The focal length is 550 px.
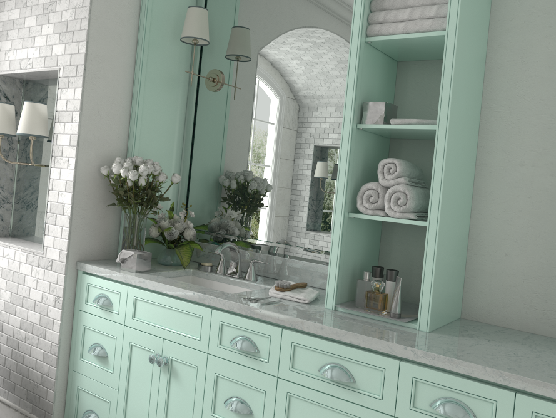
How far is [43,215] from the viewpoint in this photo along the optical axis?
11.9 feet

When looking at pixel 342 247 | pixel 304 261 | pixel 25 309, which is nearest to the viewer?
pixel 342 247

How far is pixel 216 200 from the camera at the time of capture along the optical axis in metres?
3.58

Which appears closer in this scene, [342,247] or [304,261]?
[342,247]

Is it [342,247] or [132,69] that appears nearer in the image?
[342,247]

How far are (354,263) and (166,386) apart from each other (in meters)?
1.12

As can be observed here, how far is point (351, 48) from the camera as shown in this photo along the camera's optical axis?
2.55 meters

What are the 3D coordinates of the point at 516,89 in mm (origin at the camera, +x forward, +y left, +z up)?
(2556, -1101, 553)

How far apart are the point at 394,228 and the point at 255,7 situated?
1.64m

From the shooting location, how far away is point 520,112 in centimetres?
255

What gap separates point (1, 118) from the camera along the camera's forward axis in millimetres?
3467

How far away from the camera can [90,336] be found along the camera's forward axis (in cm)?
315

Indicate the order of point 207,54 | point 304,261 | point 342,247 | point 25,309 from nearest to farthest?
point 342,247
point 304,261
point 25,309
point 207,54

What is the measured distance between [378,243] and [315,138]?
0.70m

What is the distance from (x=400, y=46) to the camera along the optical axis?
102 inches

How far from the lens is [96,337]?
10.2 feet

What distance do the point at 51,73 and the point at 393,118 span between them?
7.09ft

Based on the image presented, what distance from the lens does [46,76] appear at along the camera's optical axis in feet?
11.6

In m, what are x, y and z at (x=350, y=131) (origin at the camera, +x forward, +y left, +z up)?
(2.55, -0.33, 0.36)

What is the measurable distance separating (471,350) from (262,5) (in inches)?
92.9

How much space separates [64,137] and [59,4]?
2.68 feet

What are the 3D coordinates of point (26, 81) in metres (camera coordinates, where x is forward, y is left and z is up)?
(3.78, 1.74, 0.88)
